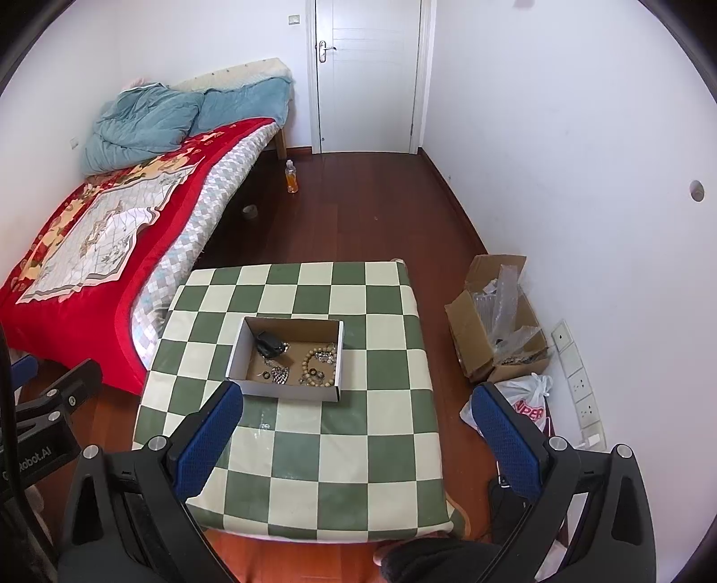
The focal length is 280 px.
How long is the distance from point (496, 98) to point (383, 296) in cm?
113.7

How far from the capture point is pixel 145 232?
680 mm

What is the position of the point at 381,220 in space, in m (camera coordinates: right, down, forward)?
(0.140, -0.476, 1.521)

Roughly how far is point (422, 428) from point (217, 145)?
155.1 cm

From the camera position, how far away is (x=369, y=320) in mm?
551

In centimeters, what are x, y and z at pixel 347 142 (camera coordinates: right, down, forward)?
(-8.3, -141.5, 212.6)

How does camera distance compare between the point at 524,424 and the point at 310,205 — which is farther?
the point at 310,205

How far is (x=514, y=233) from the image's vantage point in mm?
993

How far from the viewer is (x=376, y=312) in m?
0.564

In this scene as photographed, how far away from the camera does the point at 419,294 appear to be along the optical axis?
3.882 ft

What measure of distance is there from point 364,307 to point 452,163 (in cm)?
148.8

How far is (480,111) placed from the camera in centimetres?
106.1

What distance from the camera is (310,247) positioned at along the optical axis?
53.77 inches

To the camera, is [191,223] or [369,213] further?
[369,213]

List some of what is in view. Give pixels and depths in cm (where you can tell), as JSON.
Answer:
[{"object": "wooden bead bracelet", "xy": [309, 366]}, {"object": "bottle", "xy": [291, 177], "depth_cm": 164.0}, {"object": "shallow cardboard box", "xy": [235, 348], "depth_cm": 42.6}, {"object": "white plastic bag", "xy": [524, 399], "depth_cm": 65.3}, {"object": "red blanket", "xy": [157, 246], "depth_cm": 64.4}, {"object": "green-and-cream checked table", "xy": [336, 449], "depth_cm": 39.5}]

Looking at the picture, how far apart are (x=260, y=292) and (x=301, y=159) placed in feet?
6.445

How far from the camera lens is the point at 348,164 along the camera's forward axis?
202.9 centimetres

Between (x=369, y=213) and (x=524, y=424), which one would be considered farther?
(x=369, y=213)
